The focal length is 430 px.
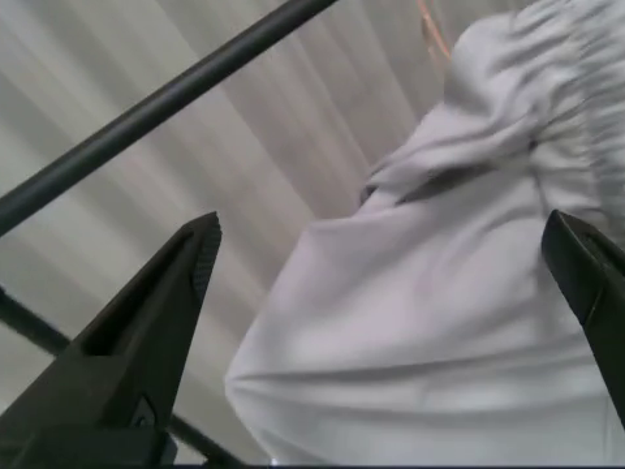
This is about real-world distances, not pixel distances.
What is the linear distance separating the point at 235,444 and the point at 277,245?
0.643 metres

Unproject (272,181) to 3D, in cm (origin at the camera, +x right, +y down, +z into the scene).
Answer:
(-9.8, -13.5, 108.8)

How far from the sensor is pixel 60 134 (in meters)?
0.859

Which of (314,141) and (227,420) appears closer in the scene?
(314,141)

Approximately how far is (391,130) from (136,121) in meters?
0.812

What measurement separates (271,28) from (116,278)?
765mm

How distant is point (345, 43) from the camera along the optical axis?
102.5cm

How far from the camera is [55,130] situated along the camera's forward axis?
0.854m

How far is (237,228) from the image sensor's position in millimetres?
1098

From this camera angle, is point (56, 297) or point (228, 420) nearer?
point (56, 297)

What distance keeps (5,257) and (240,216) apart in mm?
490

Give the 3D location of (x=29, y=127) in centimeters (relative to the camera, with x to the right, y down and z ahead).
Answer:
(-53.2, -20.3, 83.6)

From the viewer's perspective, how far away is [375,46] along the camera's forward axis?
41.46 inches

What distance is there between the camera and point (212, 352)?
1.192 metres

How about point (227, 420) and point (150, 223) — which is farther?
point (227, 420)

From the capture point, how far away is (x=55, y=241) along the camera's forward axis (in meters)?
0.942

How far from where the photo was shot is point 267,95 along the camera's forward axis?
1.004 metres

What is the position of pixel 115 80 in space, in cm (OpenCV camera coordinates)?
(-38.6, -30.4, 86.0)

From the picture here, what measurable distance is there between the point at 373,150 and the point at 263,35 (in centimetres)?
71.6

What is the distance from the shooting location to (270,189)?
109.2cm

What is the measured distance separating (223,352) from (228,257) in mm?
287
